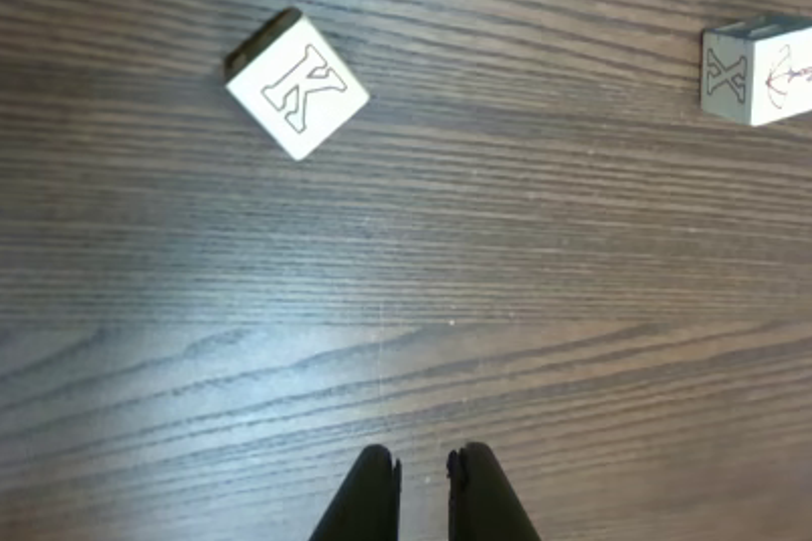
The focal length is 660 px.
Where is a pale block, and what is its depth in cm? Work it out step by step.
Pixel: (764, 53)
Edges: (765, 17), (765, 124)
Span in pixels = 124 - 17 = 107 px
Real span: about 3.9 cm
Depth = focal length * real span / span in pixels = 660 * 3.9 / 107 = 24.1 cm
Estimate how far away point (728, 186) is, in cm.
27.8
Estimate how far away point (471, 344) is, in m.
0.277
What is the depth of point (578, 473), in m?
0.328
